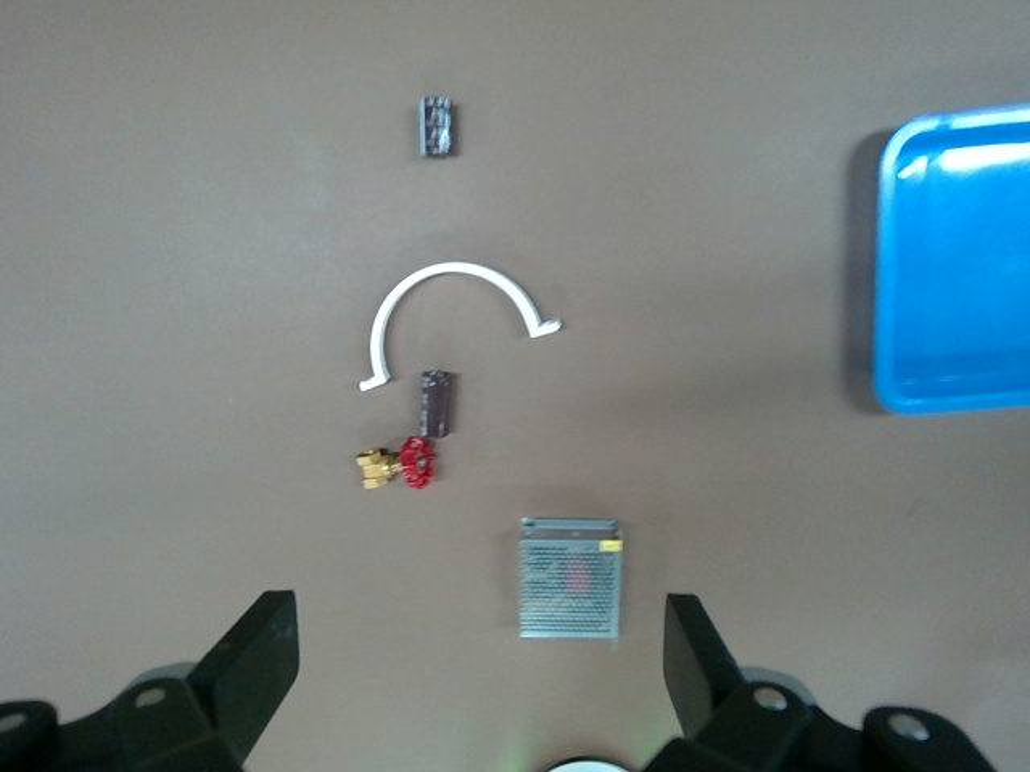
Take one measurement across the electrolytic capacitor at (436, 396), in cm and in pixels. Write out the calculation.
True size ~ 6.5 cm
Endpoints: (434, 438), (438, 370)
Size in the image = sqrt((438 - 434)**2 + (438 - 370)**2) = 68 px
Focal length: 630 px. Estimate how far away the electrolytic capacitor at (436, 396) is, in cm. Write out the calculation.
Distance from the camera = focal length * true size / size in the image = 630 * 6.5 / 68 = 60.2 cm
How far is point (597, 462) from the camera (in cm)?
63.3
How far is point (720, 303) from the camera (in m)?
0.595
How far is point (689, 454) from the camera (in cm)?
62.9
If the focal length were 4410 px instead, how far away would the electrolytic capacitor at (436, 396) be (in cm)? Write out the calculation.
Distance from the camera = focal length * true size / size in the image = 4410 * 6.5 / 68 = 421.5 cm
